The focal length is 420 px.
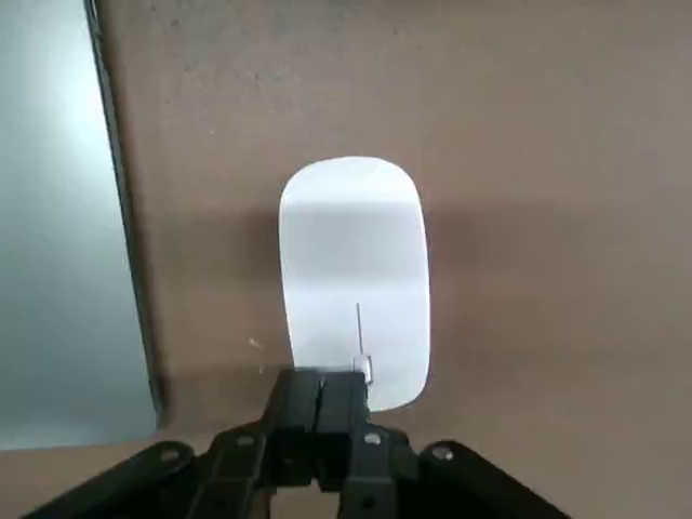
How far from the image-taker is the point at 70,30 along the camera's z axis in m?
0.152

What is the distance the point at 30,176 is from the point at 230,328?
0.323 feet

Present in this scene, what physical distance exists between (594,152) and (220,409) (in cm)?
20.1

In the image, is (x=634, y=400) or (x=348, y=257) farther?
(x=634, y=400)

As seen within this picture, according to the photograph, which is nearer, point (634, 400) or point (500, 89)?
point (500, 89)

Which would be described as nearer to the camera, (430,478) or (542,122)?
(430,478)

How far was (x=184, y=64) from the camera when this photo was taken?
0.163 metres

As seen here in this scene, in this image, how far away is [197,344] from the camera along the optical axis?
0.613 feet

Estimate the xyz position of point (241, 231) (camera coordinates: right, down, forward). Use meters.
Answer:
(-0.046, -0.014, 0.177)

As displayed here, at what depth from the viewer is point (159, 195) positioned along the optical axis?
173 mm

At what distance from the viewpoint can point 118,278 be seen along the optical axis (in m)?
0.172

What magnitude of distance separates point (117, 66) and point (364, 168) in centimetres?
10.5

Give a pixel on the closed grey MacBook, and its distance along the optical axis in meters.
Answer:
(54, 217), 0.166 meters

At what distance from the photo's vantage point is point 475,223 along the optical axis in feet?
0.590

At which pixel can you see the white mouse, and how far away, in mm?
[353,277], 171 mm

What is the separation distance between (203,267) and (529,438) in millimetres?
174

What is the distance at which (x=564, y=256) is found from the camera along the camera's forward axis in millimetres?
185

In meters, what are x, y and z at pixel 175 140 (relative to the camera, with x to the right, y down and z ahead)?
(-0.070, -0.050, 0.169)

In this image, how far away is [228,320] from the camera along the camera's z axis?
18.5 cm
